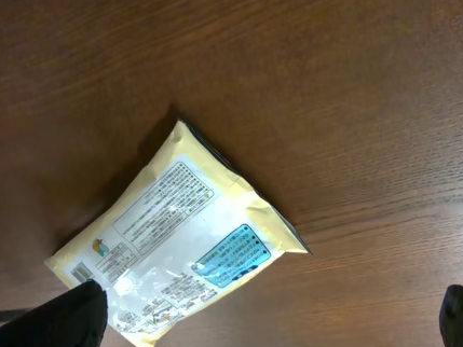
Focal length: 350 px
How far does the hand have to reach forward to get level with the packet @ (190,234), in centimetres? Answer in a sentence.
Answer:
In the pointing direction, the distance still to close between the jaws and the packet @ (190,234) is 15.2 centimetres.
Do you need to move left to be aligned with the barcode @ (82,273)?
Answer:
Yep
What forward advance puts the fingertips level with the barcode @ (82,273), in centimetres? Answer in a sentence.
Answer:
Moving straight along its axis, the tool tip reaches the level of the barcode @ (82,273) after 16.7 centimetres.
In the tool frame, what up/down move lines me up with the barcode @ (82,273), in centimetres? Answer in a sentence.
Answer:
The up/down offset of the barcode @ (82,273) from the tool axis, in gripper coordinates, is 13.4 centimetres down.
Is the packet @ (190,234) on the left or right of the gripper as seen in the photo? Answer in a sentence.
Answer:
From the hand's current position, the packet @ (190,234) is to the left.
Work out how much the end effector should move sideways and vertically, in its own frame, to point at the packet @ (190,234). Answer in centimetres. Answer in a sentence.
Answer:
Aligning the claw with the packet @ (190,234) in the end effector's frame takes 6.3 centimetres left and 8.2 centimetres down.
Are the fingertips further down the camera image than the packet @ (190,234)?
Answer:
Yep.
